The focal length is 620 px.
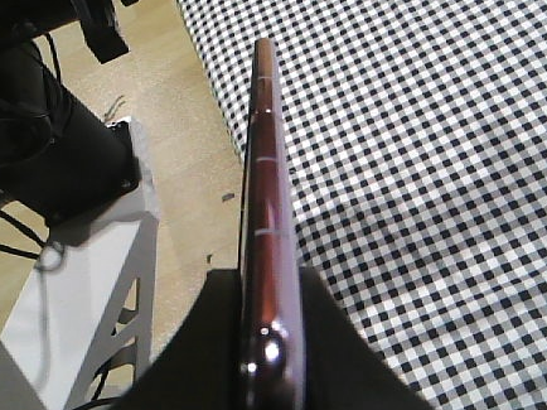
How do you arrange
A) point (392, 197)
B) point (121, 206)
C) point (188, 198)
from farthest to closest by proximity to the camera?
point (188, 198), point (392, 197), point (121, 206)

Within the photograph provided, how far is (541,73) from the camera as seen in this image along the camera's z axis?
30.43 inches

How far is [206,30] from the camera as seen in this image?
3.379 feet

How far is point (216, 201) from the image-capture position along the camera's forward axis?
149.2 cm

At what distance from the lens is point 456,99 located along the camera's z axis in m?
0.796

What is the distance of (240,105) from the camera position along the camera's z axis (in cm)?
90.7

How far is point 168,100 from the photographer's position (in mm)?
1706

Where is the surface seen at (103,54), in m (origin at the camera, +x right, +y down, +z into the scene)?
(-0.107, -0.095, 0.389)

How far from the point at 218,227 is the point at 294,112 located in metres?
0.638

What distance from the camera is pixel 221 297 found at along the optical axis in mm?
107

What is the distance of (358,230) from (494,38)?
0.321 meters

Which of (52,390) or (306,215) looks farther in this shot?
(306,215)

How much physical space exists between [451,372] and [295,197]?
10.36 inches

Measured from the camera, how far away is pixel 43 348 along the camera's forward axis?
524mm

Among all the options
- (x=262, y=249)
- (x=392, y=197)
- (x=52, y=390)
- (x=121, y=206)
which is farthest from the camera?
(x=392, y=197)

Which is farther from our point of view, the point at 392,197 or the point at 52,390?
the point at 392,197

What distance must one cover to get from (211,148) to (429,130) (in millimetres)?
863

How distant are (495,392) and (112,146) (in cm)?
42.9

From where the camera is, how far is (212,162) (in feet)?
5.095

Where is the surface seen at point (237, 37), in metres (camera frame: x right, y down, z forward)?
(-0.058, -0.272, 0.995)

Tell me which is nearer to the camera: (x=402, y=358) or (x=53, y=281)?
(x=53, y=281)

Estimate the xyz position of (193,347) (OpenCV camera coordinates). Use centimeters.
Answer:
(-1.2, 2.1, 9.2)

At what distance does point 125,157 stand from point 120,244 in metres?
0.080
